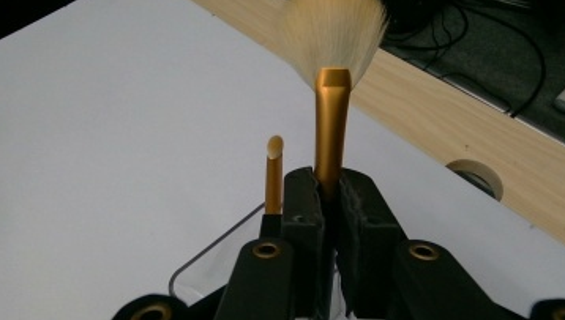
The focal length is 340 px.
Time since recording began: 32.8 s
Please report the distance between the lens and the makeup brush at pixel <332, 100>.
Around 8.7 centimetres
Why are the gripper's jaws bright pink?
They aren't pink; they're black.
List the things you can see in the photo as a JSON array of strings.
["gripper", "brush", "small applicator", "white surface", "wooden edge with a round hole", "cables"]
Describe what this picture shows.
A black gripper holds a brush upright by its metallic neck above a white surface, with a small applicator standing nearby and cables in the background.
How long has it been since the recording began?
It has been 32.8 seconds since the recording began.
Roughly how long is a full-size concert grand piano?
About 2.7 metres (9 feet)
